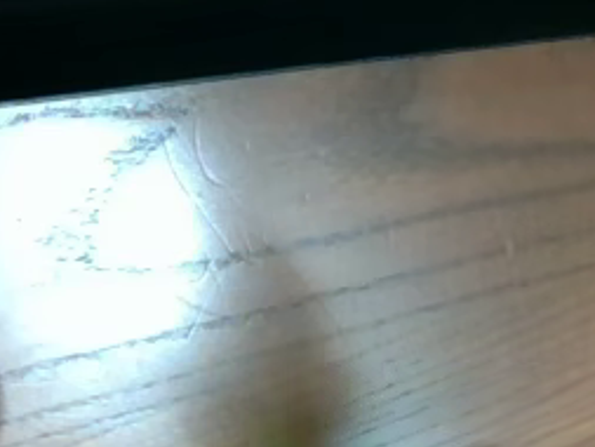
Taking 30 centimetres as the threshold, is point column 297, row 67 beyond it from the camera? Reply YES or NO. NO
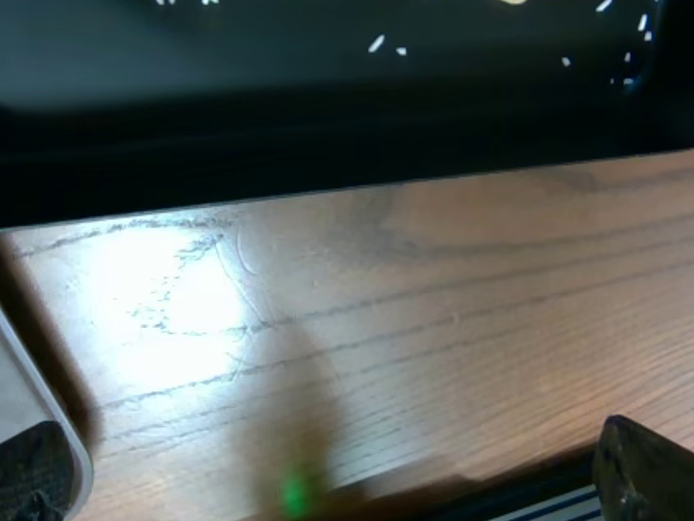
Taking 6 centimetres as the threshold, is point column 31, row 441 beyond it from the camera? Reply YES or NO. YES
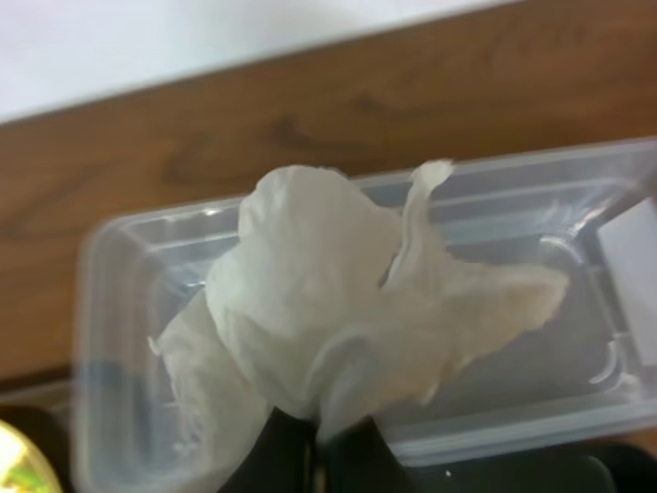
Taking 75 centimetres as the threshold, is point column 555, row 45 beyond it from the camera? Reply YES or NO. NO
